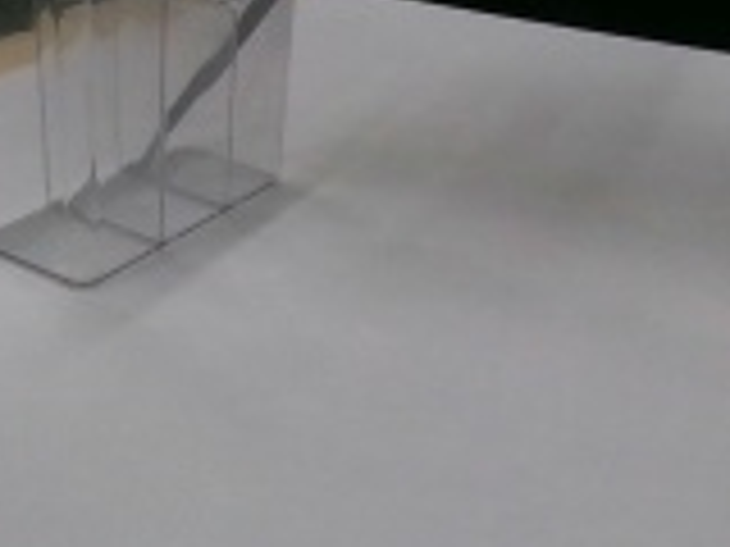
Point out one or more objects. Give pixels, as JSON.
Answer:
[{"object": "clear organizer", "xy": [125, 88]}]

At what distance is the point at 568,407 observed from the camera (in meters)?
0.30

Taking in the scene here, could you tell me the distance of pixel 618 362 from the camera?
33.1 centimetres

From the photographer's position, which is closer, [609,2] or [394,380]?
[394,380]

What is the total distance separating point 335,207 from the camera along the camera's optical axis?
411mm

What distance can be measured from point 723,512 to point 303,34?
1.417 feet

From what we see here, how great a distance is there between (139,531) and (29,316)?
109 millimetres

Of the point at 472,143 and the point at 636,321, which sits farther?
the point at 472,143

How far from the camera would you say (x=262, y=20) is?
375mm

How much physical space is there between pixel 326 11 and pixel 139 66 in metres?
0.38

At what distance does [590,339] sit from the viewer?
0.34 meters

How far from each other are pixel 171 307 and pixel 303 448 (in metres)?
0.08

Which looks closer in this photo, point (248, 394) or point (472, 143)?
point (248, 394)

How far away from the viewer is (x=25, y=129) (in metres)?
0.32

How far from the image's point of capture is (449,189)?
440 mm

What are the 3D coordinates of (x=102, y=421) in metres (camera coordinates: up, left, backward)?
(-0.042, 0.074, -0.270)

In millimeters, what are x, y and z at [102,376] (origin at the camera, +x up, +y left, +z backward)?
(-31, 79, -290)

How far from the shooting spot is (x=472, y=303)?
0.35m
